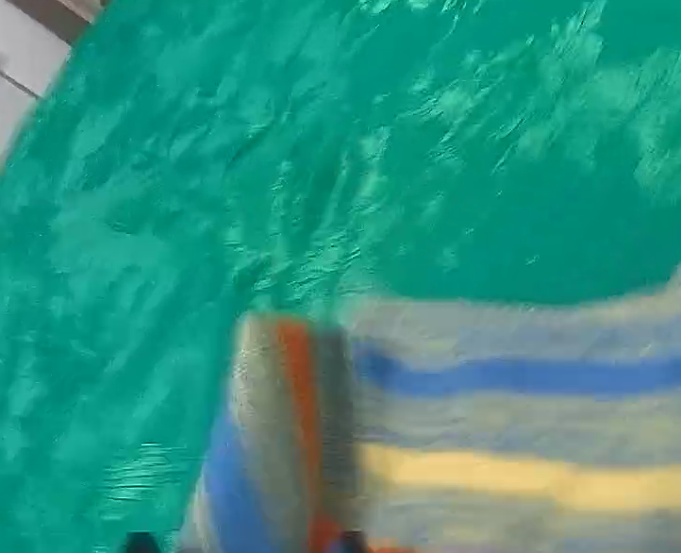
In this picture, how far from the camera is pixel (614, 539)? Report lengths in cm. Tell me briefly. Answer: 9.8cm, roughly.
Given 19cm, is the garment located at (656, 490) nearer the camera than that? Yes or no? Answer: Yes.
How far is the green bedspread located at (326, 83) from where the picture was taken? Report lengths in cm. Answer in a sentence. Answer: The camera is 27.8cm from the green bedspread located at (326, 83).
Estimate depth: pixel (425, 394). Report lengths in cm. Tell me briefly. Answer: Depth: 14.4cm.
